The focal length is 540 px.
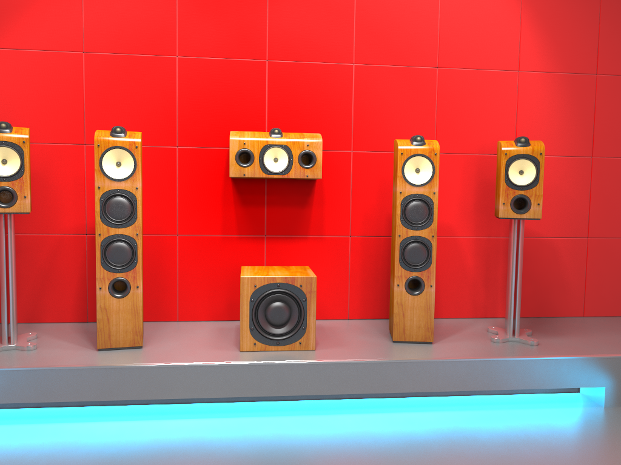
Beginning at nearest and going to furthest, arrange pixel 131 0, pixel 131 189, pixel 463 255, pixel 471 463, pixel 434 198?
pixel 471 463 → pixel 131 189 → pixel 434 198 → pixel 131 0 → pixel 463 255

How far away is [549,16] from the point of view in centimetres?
321

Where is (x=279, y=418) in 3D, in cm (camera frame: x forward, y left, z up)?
(239, 14, -83)

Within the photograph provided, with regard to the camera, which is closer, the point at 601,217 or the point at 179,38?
the point at 179,38

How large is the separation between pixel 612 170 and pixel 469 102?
1.01 metres

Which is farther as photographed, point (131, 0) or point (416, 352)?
point (131, 0)

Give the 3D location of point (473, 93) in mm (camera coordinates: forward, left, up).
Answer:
(3195, -967, 827)

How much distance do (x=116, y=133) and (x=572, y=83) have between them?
2.64 m

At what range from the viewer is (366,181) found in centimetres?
316

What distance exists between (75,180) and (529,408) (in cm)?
263

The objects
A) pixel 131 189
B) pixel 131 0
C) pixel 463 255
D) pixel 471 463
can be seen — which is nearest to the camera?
pixel 471 463

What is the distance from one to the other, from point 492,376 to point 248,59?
2110mm

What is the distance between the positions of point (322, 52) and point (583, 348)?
210cm

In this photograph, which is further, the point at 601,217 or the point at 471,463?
the point at 601,217

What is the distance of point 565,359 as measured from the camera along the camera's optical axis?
2.53 meters

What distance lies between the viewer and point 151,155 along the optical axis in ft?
9.89

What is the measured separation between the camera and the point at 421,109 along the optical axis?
3.17 m

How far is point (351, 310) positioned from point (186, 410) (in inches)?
45.6

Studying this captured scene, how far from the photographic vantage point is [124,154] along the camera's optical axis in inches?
97.6

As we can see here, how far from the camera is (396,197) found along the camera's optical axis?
2669mm

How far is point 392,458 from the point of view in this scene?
6.71 feet

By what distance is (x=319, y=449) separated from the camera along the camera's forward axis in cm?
211

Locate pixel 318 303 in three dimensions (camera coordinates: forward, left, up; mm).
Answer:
(3185, -45, -418)
